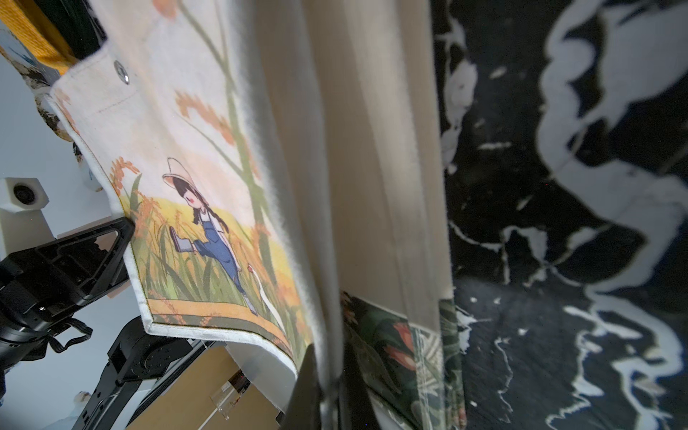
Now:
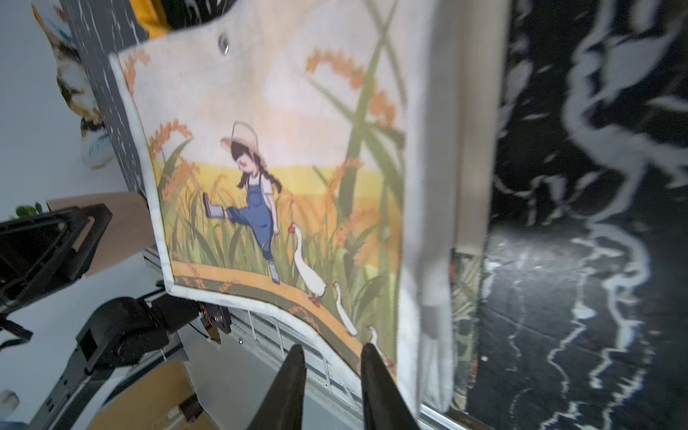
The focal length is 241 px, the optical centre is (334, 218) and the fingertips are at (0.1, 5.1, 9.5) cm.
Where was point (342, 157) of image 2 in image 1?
[252, 218]
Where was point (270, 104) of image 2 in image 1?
[180, 145]
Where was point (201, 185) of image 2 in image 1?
[166, 219]
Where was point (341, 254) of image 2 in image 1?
[289, 305]
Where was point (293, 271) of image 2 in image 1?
[264, 307]
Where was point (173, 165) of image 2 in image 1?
[137, 201]
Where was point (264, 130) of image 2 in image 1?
[191, 171]
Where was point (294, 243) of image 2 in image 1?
[256, 283]
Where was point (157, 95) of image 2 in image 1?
[94, 134]
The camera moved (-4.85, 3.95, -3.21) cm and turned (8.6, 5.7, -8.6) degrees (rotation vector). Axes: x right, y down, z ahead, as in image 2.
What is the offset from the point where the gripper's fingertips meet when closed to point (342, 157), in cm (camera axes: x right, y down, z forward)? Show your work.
Same point in image 1: (252, 218)
Lens distortion: small
Without the rotation = (252, 218) rotated by (-8.6, -5.7, 8.6) degrees = (222, 240)
Parallax in x = 222 - 342 = -120 px
Pixels from centre = 222 - 334 = -112 px
Depth = (focal length × move right - pixels from centre × move ahead) / parallax = (241 × (-4.85) - (-112) × (-3.21)) / (-120) = (-1168.85 - 359.52) / (-120) = -1528.37 / (-120) = 12.7 cm
Right of the camera ≈ 0.4 cm
Down from the camera ≈ -3.0 cm
From the fingertips = (right, down, depth) - fingertips = (0.4, -3.0, 12.7) - (0.1, 5.1, 9.5) = (0.3, -8.1, 3.2) cm
Between the fingers? no
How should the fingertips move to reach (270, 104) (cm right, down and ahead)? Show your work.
Same point in image 1: (180, 145)
Lens distortion: small
Without the rotation = (180, 145) rotated by (-8.6, -5.7, 8.6) degrees = (162, 155)
Parallax in x = 162 - 270 = -108 px
Pixels from centre = 162 - 334 = -172 px
Depth = (focal length × move right - pixels from centre × move ahead) / parallax = (241 × (-4.85) - (-172) × (-3.21)) / (-108) = (-1168.85 - 552.12) / (-108) = -1720.97 / (-108) = 15.9 cm
Right of the camera ≈ -4.2 cm
Down from the camera ≈ -7.0 cm
From the fingertips = (right, down, depth) - fingertips = (-4.2, -7.0, 15.9) - (0.1, 5.1, 9.5) = (-4.3, -12.1, 6.4) cm
Between the fingers? no
